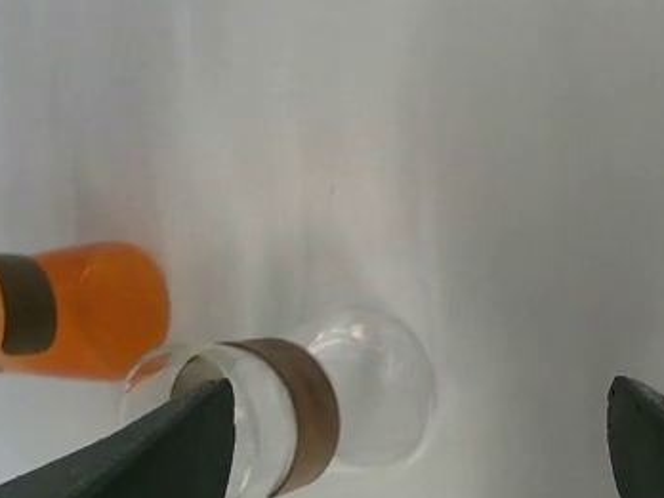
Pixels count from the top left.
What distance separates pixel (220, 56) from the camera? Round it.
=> Somewhere near 47 centimetres.
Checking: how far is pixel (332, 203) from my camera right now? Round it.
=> Maybe 42 centimetres.
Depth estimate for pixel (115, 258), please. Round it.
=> Looks like 47 centimetres.
